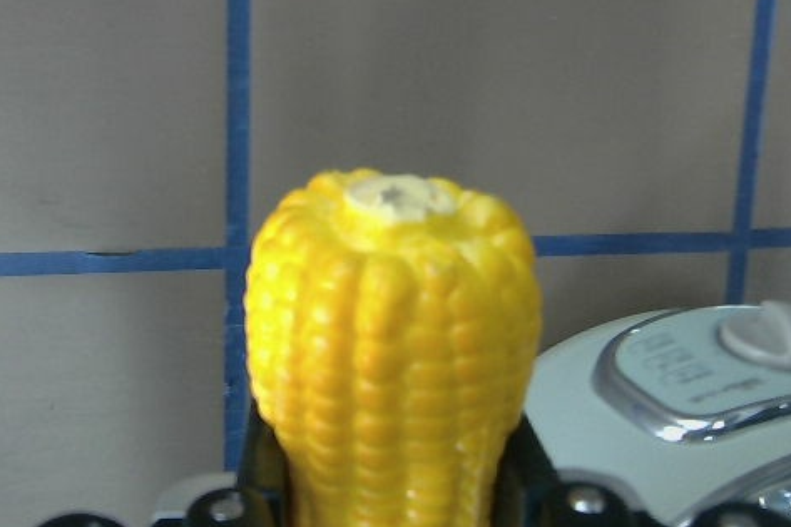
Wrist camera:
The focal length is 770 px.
Prompt: Which direction, left or right as seen in the image, should the knob be nudged to get it farther from the corn?
[a] left [b] right
Response: b

Prompt: Turn the picture upside down. Is the knob now to the left or right of the corn?
[a] left [b] right
Response: a

Prompt: Which of the corn or the knob could a straight wire from the camera reach only using the longer length?
[a] the knob [b] the corn
Response: a

Prompt: Is `depth(the corn) - depth(the knob)` negative or positive?
[a] negative [b] positive
Response: a

